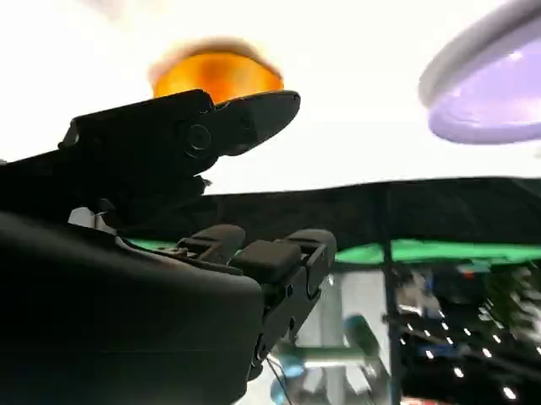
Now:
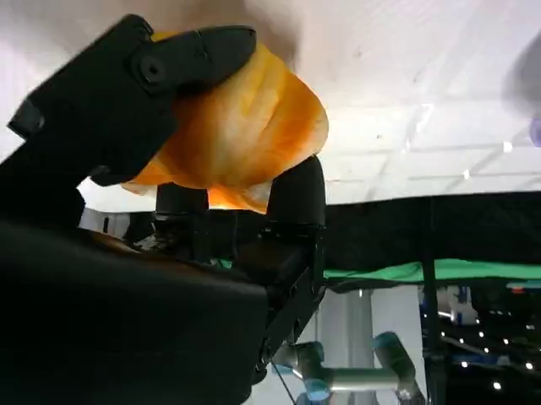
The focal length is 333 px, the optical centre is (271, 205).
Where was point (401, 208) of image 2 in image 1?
[362, 196]
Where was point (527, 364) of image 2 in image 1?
[483, 350]
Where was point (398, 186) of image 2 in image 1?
[355, 169]
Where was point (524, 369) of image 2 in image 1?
[482, 355]
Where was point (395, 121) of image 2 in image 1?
[346, 114]
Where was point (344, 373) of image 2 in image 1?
[316, 351]
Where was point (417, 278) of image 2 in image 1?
[378, 259]
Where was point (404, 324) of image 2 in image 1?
[370, 305]
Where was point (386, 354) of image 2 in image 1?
[354, 334]
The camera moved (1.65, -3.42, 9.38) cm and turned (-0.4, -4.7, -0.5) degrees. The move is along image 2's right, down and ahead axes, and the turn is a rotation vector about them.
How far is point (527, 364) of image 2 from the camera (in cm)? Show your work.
Same point in image 1: (483, 350)
Lens distortion: small
With the camera's turn undone = (483, 350) rotated by (0.4, 4.7, 0.5) degrees = (521, 358)
Shift in x = 521 - 527 = -6 px, too small to triangulate
Depth: about 389.0 cm
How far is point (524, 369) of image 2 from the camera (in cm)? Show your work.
Same point in image 1: (482, 355)
Lens distortion: small
With the camera's turn undone = (482, 355) rotated by (0.4, 4.7, 0.5) degrees = (520, 363)
Shift in y = 363 - 369 = -6 px, too small to triangulate
Depth: about 390.2 cm
